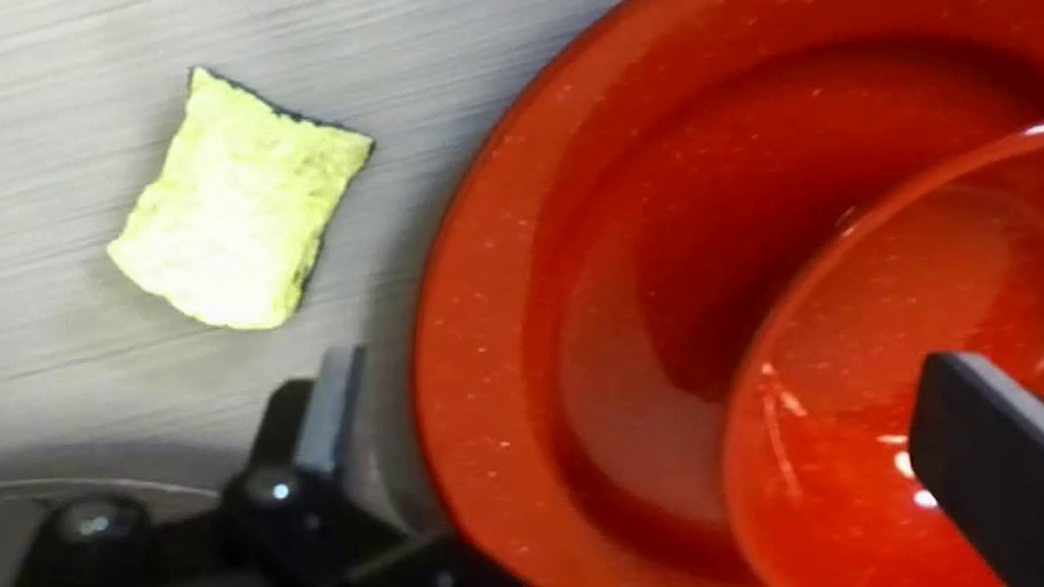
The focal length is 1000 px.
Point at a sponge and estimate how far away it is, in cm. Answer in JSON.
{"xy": [239, 215], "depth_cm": 28.6}
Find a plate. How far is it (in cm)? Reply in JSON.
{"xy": [624, 284], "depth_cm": 30.1}
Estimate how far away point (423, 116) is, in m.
0.28
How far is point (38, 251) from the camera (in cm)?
29.4
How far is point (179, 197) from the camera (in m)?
0.28
